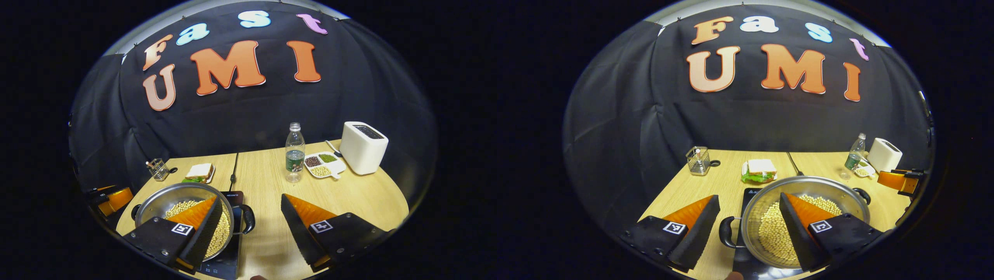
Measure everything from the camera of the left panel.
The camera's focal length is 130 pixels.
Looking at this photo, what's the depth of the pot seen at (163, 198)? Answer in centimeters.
24.6 cm
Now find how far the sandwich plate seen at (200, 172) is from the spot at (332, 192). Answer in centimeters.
49.9 cm
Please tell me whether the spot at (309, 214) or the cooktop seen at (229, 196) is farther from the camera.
the cooktop seen at (229, 196)
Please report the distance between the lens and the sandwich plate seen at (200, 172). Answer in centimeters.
47.0 cm
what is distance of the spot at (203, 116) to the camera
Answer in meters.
0.632 m
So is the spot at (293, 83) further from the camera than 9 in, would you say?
yes
